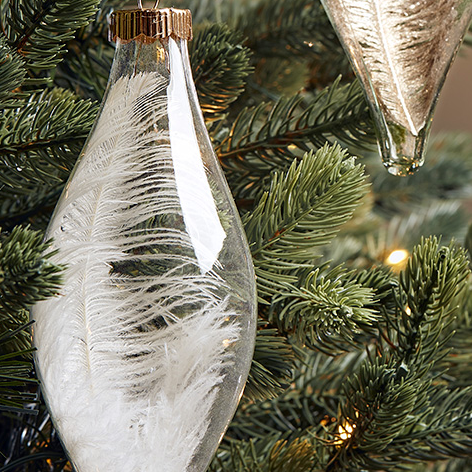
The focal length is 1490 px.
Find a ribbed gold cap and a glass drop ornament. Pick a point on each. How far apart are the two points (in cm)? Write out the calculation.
Ribbed gold cap: pixel (150, 24), depth ≈ 35.1 cm
Glass drop ornament: pixel (144, 306), depth ≈ 33.9 cm
Difference in the image plane ≈ 6.5 cm
Depth difference = 35.1 - 33.9 = 1.2 cm
Straight-line distance = √(difference in the image plane² + depth difference²) = √(6.5² + 1.2²) = 6.6 cm
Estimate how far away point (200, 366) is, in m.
0.343
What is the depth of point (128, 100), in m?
0.349
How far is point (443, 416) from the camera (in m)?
0.402
